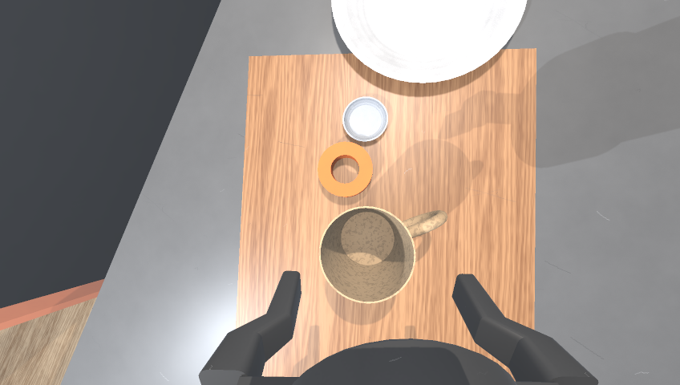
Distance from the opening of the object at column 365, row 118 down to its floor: 7 mm
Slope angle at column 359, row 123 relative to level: 0 deg
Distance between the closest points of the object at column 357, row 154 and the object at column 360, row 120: 6 mm
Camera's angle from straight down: 7 deg
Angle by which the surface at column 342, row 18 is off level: 24 deg
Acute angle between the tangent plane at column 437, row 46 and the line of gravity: 90 deg
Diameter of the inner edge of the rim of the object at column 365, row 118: 49 mm
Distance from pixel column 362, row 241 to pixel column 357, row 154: 100 mm
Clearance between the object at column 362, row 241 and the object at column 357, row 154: 17 mm
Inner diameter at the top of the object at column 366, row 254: 73 mm
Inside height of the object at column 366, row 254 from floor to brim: 95 mm
